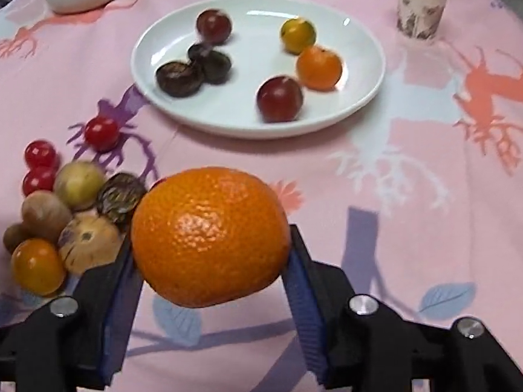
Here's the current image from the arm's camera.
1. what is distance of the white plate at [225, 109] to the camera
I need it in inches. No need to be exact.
~13 inches
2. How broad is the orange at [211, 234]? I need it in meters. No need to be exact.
~0.04 meters
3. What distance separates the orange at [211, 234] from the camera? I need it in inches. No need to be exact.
~4 inches
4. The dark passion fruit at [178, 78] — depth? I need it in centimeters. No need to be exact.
~34 centimeters
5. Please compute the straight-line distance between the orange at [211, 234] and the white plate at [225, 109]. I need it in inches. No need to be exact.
~10 inches
